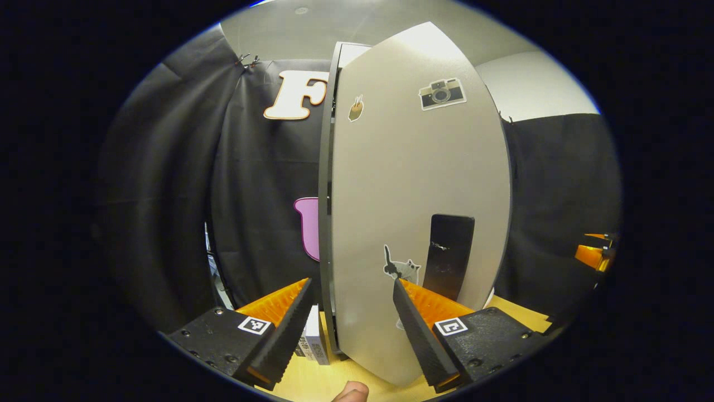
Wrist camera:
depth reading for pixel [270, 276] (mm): 597
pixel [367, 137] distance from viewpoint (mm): 210
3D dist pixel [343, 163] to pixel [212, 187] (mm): 530
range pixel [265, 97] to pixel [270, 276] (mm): 813
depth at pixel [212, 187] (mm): 472
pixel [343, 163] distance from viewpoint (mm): 254
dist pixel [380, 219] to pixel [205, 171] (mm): 586
